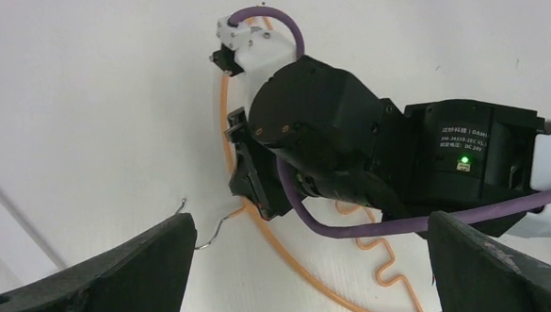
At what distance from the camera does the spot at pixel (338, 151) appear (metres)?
0.232 m
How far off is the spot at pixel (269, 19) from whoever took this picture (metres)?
0.509 m
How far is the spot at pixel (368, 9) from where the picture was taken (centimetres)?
54.2 cm
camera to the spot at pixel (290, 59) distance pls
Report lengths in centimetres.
32.2 cm
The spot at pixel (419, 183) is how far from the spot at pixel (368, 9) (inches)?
14.7 in
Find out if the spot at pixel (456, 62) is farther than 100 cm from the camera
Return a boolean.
False
